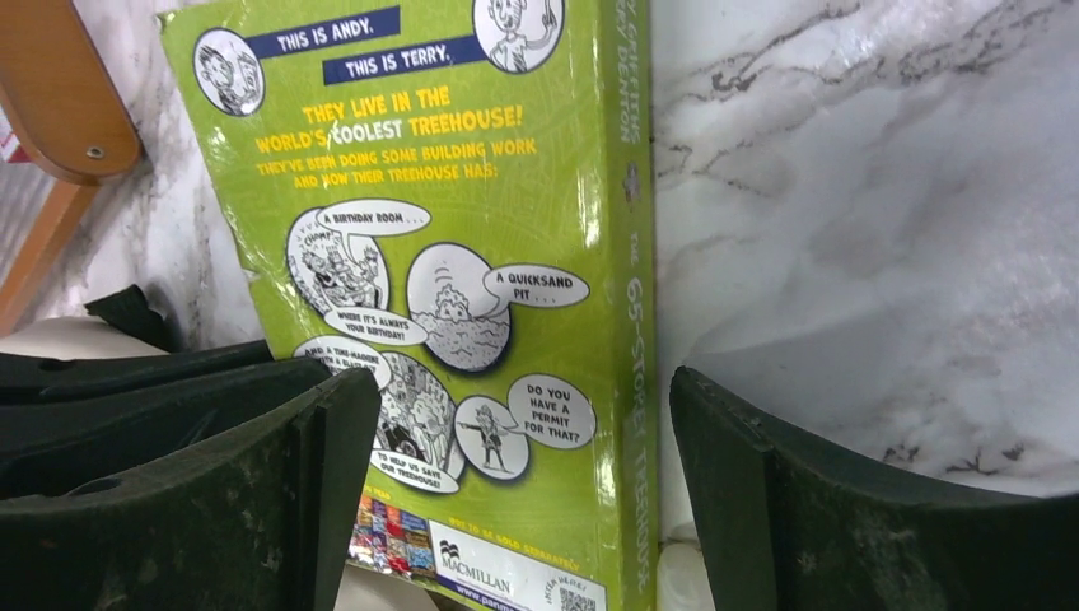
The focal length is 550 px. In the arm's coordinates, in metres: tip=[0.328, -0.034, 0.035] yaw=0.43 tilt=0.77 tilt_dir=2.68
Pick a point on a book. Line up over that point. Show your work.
Book: at (421, 130)
Spot straight below the gripper: (523, 379)
Gap right in the image ≈ -0.026 m
Gap up in the image ≈ 0.065 m
Image right, in the arm's axes = (cos(yaw), sin(yaw)) = (cos(0.43), sin(0.43)) = (0.909, 0.417)
Image up, in the arm's axes = (-sin(yaw), cos(yaw)) = (-0.417, 0.909)
Move = gap right × image right + gap up × image up = -0.026 × (0.909, 0.417) + 0.065 × (-0.417, 0.909) = (-0.051, 0.048) m
New position = tip + move = (0.328, -0.034) + (-0.051, 0.048) = (0.277, 0.014) m
Distance to move = √((-0.051)² + 0.048²) = 0.070 m
Lined up before the move (within 0.02 m)? 0.070 ≥ 0.02, so no
